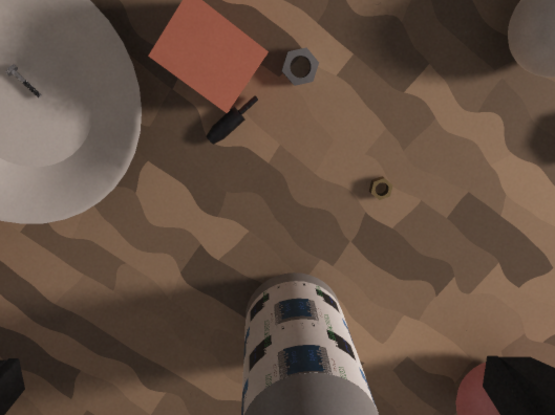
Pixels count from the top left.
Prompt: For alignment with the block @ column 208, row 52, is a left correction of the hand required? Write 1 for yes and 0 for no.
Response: 1

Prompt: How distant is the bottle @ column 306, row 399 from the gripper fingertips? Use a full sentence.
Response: From the end effector fingertips to the bottle @ column 306, row 399 it is 12.9 cm.

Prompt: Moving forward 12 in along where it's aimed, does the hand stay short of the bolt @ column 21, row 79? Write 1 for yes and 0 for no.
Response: 0

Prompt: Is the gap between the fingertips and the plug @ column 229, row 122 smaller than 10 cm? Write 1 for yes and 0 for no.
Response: 0

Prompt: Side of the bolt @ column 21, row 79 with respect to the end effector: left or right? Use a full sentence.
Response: Relative to my fingers, the bolt @ column 21, row 79 is on my left.

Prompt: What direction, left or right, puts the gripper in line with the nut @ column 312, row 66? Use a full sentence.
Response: In the photo, the nut @ column 312, row 66 is found to the right of the gripper.

